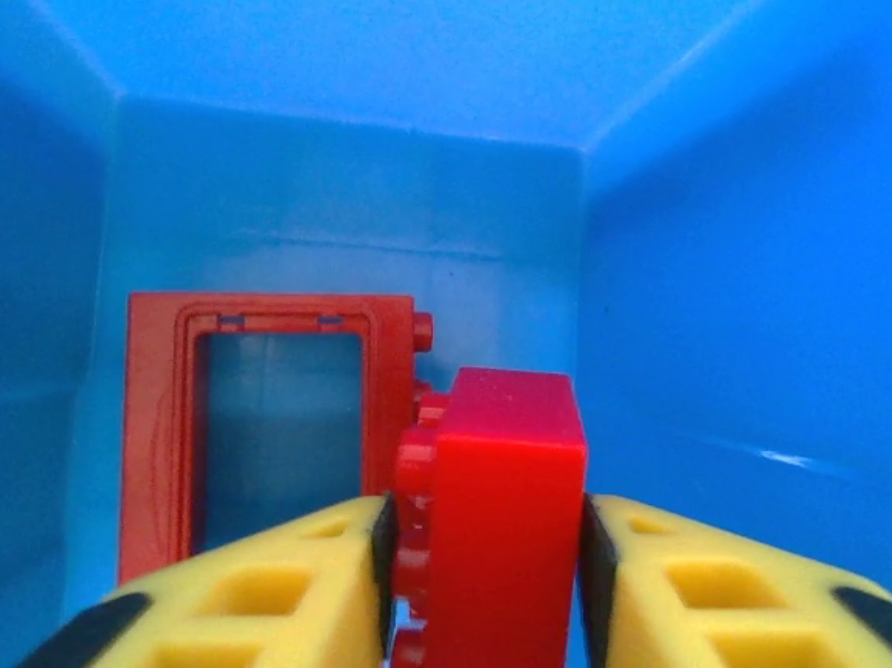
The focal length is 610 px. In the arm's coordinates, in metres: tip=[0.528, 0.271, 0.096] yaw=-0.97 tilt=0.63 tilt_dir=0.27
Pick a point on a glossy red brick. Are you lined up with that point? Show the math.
Glossy red brick: at (492, 468)
Going straight down, the gripper lands at: (486, 527)
Offset right in the picture ≈ -0.004 m
Offset up in the picture ≈ 0.011 m
Picture right, in the arm's axes = (cos(yaw), sin(yaw)) = (cos(-0.97), sin(-0.97)) = (0.565, -0.825)
Picture up, in the arm's axes = (-sin(yaw), cos(yaw)) = (0.825, 0.565)
Move = offset right × picture right + offset up × picture up = -0.004 × (0.565, -0.825) + 0.011 × (0.825, 0.565) = (0.007, 0.010) m
New position = tip + move = (0.528, 0.271) + (0.007, 0.010) = (0.535, 0.281) m
Length of the move = √(0.007² + 0.010²) = 0.012 m
Lined up (within 0.02 m)? 0.012 < 0.02, so yes
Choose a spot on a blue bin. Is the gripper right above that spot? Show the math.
Blue bin: at (734, 233)
Going straight down, the gripper lands at: (486, 527)
Offset right in the picture ≈ 0.049 m
Offset up in the picture ≈ 0.049 m
Picture right, in the arm's axes = (cos(yaw), sin(yaw)) = (cos(-0.97), sin(-0.97)) = (0.565, -0.825)
Picture up, in the arm's axes = (-sin(yaw), cos(yaw)) = (0.825, 0.565)
Move = offset right × picture right + offset up × picture up = 0.049 × (0.565, -0.825) + 0.049 × (0.825, 0.565) = (0.068, -0.013) m
New position = tip + move = (0.528, 0.271) + (0.068, -0.013) = (0.596, 0.258) m
Length of the move = √(0.068² + (-0.013)²) = 0.069 m
Lined up (within 0.02 m)? 0.069 ≥ 0.02, so no
